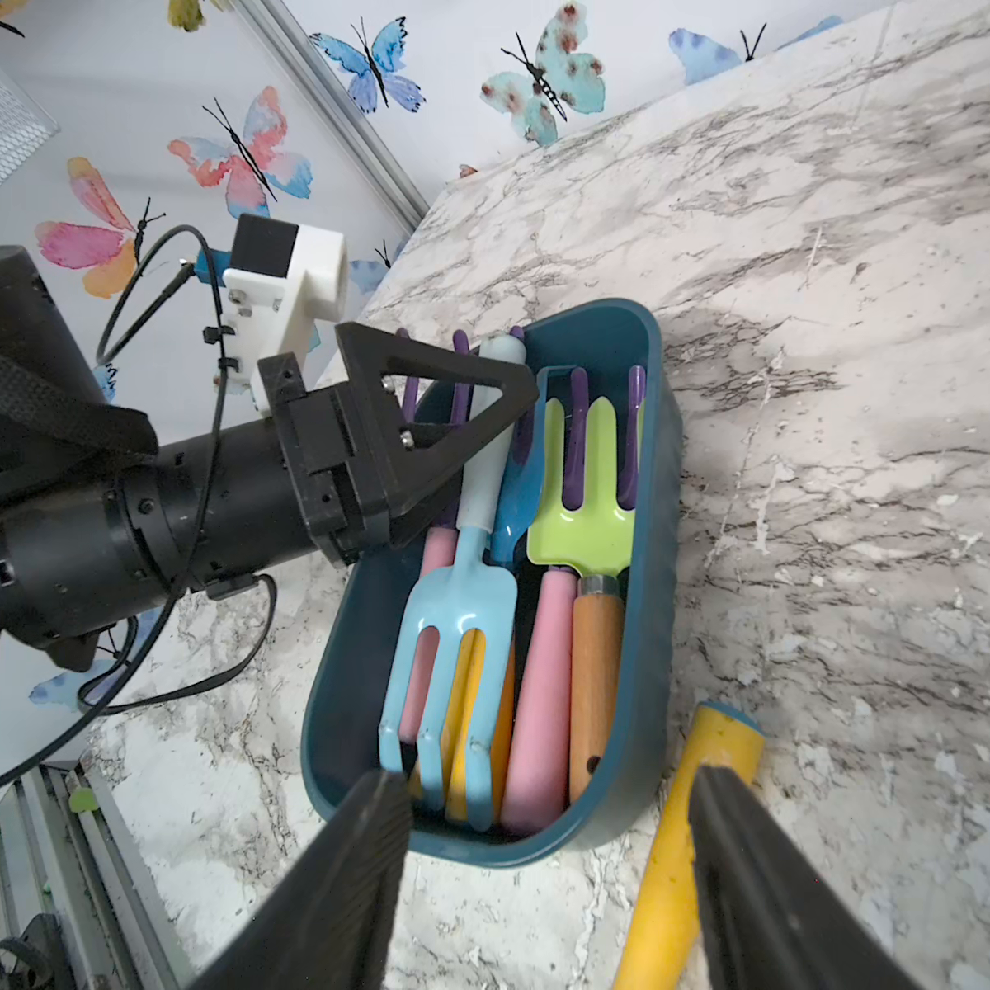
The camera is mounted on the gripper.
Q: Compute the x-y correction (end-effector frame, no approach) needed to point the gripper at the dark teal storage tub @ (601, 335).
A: Right by 0.036 metres and up by 0.024 metres
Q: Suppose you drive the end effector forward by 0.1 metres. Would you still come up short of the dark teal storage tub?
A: Yes
